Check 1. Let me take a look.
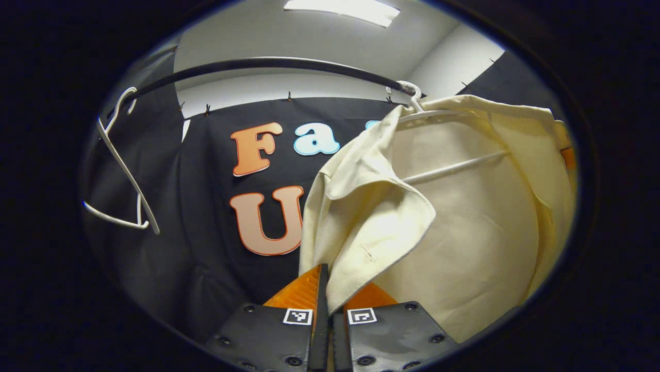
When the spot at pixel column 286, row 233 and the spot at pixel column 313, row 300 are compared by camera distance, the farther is the spot at pixel column 286, row 233.
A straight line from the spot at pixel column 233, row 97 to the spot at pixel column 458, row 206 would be 1.765 m long.
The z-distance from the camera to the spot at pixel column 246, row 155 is 0.698 m.
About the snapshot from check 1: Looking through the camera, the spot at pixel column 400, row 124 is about 0.184 m away.
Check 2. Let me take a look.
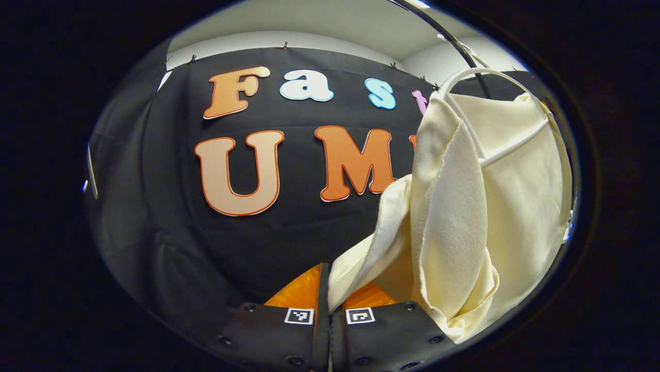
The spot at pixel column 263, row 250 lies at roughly 0.505 m from the camera.
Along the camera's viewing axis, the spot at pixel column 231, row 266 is 0.480 m out.
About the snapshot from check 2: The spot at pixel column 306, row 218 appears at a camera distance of 0.541 m.
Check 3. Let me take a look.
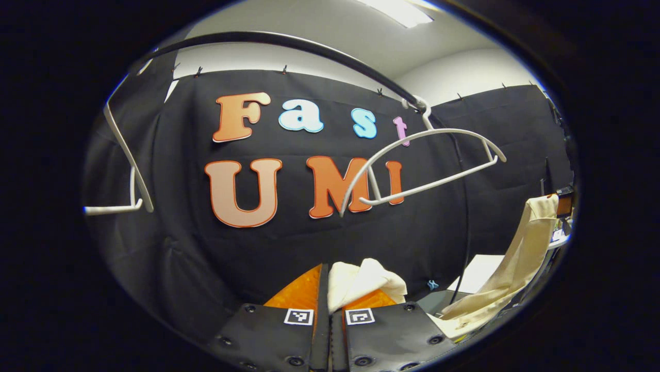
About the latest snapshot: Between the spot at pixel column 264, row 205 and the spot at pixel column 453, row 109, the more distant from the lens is the spot at pixel column 453, row 109.
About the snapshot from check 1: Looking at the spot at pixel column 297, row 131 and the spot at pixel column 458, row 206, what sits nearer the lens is the spot at pixel column 458, row 206.
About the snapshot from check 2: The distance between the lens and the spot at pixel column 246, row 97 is 0.478 m.
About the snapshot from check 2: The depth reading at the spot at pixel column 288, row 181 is 0.519 m.
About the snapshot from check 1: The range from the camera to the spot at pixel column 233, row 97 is 1.147 m.
